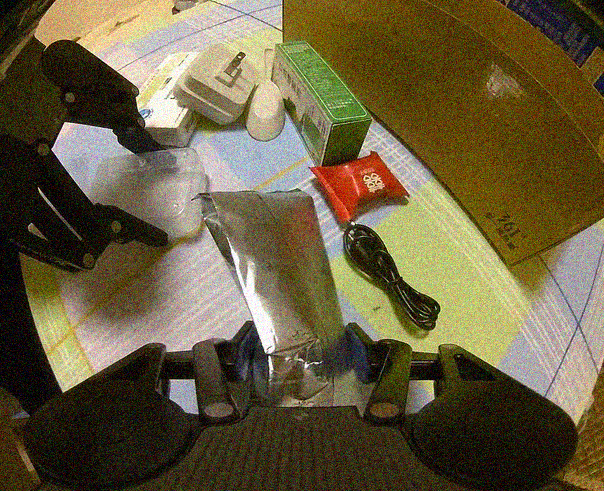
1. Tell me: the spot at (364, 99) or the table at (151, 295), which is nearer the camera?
Pretty sure it's the table at (151, 295).
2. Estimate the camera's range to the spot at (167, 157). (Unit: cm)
17.1 centimeters from the camera.
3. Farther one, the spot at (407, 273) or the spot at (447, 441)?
The more distant is the spot at (407, 273).
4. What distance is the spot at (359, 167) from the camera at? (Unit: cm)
18.4 centimeters.
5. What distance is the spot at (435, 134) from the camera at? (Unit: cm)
I'd estimate 18.5 centimeters.
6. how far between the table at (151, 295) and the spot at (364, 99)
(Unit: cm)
Roughly 23.9 centimeters in a straight line.
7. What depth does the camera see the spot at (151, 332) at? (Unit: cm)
Approximately 16.3 centimeters.
